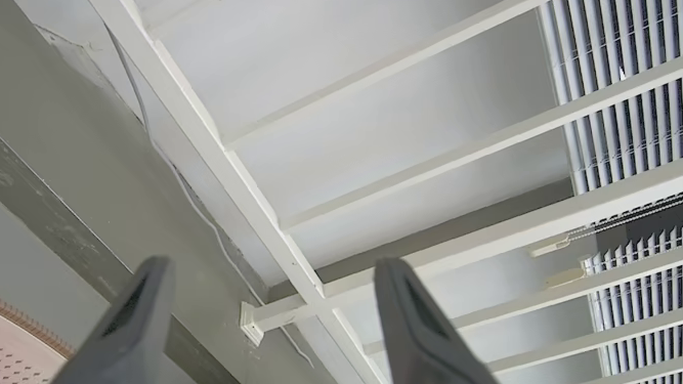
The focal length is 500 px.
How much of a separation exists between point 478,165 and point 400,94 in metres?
0.241

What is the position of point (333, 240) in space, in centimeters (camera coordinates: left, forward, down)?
(1.9, 121.8, 11.6)

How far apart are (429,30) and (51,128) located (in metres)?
0.655

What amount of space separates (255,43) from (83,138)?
0.360 metres

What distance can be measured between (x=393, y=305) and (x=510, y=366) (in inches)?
47.27

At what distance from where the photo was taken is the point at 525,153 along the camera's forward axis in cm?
110.4

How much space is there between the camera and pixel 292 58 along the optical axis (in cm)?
95.4

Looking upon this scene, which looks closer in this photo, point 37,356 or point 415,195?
point 37,356

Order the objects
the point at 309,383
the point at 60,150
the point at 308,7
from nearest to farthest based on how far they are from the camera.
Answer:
the point at 60,150
the point at 308,7
the point at 309,383

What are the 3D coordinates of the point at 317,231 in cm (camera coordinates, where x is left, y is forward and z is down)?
(5.5, 119.4, 9.4)

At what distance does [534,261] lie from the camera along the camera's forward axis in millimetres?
1152

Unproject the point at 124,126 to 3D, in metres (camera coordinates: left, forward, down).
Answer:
(0.387, 0.865, -0.121)

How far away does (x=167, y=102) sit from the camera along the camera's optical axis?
0.700 metres

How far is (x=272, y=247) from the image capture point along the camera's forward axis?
87.2 cm

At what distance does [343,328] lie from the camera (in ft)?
3.340

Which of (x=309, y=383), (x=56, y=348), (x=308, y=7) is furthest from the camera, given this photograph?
(x=309, y=383)

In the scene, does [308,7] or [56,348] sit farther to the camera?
[308,7]

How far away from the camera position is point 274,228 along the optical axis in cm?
84.9

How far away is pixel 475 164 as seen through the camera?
112.0 cm

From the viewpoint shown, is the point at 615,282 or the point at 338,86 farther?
the point at 615,282

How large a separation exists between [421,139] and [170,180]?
51.2cm

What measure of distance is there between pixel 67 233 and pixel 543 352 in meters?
1.028

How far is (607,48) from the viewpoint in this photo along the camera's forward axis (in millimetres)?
820
